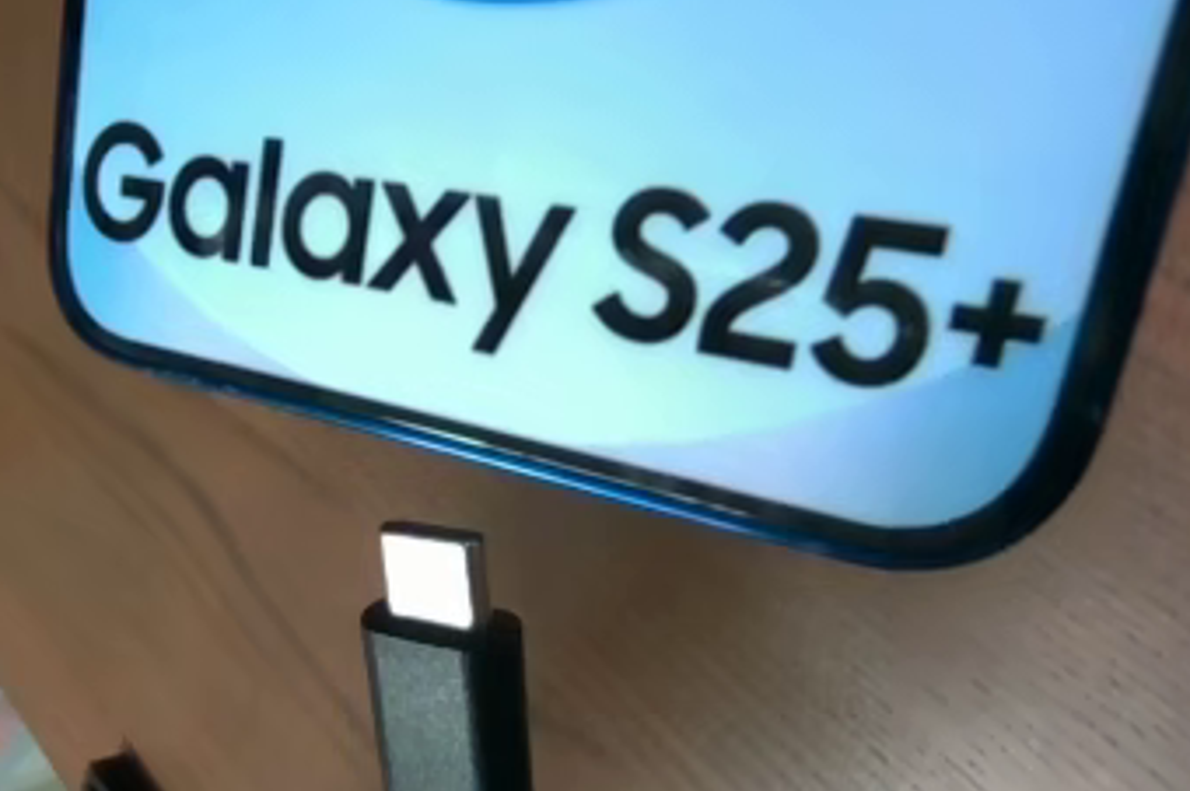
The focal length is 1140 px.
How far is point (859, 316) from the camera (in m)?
0.061
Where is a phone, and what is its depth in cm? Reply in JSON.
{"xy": [649, 211], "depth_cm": 6.5}
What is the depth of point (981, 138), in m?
0.057
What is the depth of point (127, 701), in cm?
56.9
